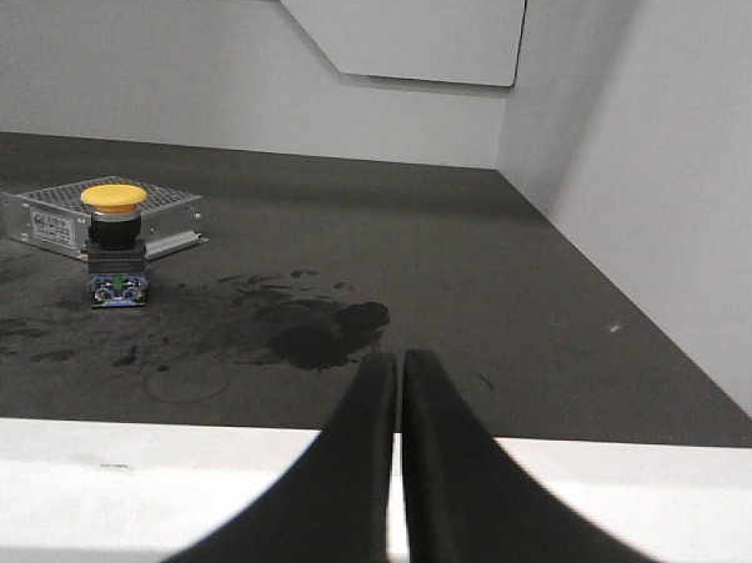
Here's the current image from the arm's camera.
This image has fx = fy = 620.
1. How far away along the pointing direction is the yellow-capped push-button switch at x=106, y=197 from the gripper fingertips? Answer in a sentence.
Moving straight along its axis, the tool tip reaches the level of the yellow-capped push-button switch at x=106, y=197 after 10.8 in.
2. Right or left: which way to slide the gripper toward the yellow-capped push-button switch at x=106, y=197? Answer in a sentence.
From the hand's current position, the yellow-capped push-button switch at x=106, y=197 is to the left.
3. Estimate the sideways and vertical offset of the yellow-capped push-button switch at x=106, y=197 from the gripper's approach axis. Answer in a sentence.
The in-plane displacement from the gripper axis to the yellow-capped push-button switch at x=106, y=197 amounts to 7.1 in left and 1.7 in down.
